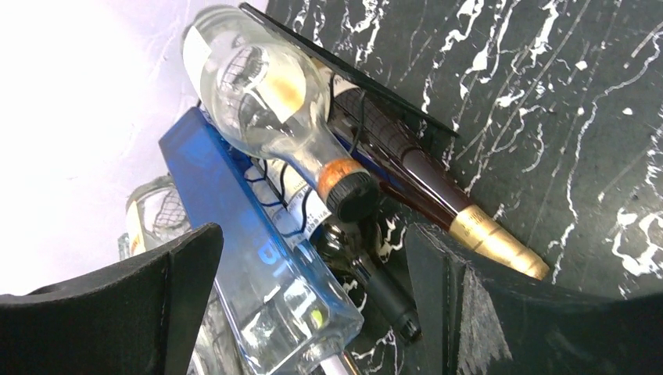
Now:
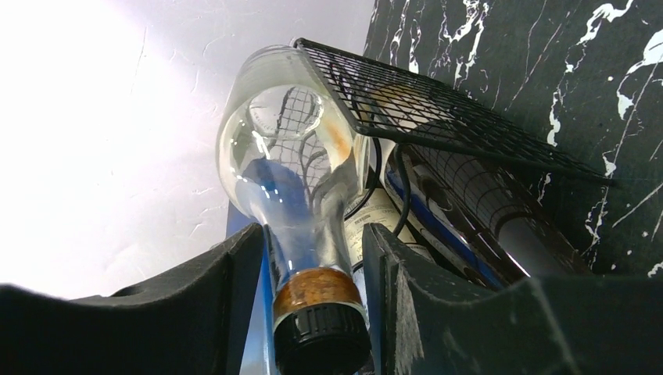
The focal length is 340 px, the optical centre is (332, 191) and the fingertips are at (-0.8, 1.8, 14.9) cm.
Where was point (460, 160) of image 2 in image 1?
[376, 114]
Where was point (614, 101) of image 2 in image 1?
[459, 88]
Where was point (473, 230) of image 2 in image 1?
[386, 158]
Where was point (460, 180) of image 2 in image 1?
[376, 126]
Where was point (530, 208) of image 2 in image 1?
[420, 145]
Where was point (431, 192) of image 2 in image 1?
[356, 135]
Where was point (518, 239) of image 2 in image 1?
[416, 161]
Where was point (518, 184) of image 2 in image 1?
[411, 131]
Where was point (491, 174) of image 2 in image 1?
[396, 124]
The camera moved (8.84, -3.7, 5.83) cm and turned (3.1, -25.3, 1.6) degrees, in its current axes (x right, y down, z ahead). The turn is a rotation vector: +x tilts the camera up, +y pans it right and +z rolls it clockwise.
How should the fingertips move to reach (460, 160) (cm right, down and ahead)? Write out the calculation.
In image 1: (376, 114)
Lens distortion: small
Without the rotation = (376, 114) rotated by (-3.1, 25.3, -1.6) degrees = (546, 118)
Disparity in x = 546 - 460 = 86 px
Pixels from centre = 546 - 332 = 214 px
Depth = (focal length × move right - pixels from centre × move ahead) / disparity = (340 × 8.84 - 214 × 5.83) / 86 = (3005.6 - 1247.62) / 86 = 1757.98 / 86 = 20.4 cm
Right of the camera = (x - centre x) × depth / focal length = (460 - 332) × 20.4 / 340 = 7.7 cm
Down from the camera = (y - centre y) × depth / focal length = (160 - 191) × 20.4 / 340 = -1.9 cm
From the fingertips = (right, down, depth) - fingertips = (7.7, -1.9, 20.4) - (-0.8, 1.8, 14.9) = (8.5, -3.7, 5.5) cm
Is that point where the fingertips would close? no
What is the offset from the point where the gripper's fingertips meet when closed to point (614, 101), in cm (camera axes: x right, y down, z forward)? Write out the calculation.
In image 1: (459, 88)
Lens distortion: small
Without the rotation = (459, 88) rotated by (-3.1, 25.3, -1.6) degrees = (672, 70)
Disparity in x = 672 - 614 = 58 px
Pixels from centre = 672 - 332 = 340 px
Depth = (focal length × move right - pixels from centre × move ahead) / disparity = (340 × 8.84 - 340 × 5.83) / 58 = (3005.6 - 1982.2) / 58 = 1023.4 / 58 = 17.6 cm
Right of the camera ≈ 14.8 cm
Down from the camera ≈ -4.6 cm
From the fingertips = (right, down, depth) - fingertips = (14.8, -4.6, 17.6) - (-0.8, 1.8, 14.9) = (15.6, -6.4, 2.7) cm
Is that point where the fingertips would close? no
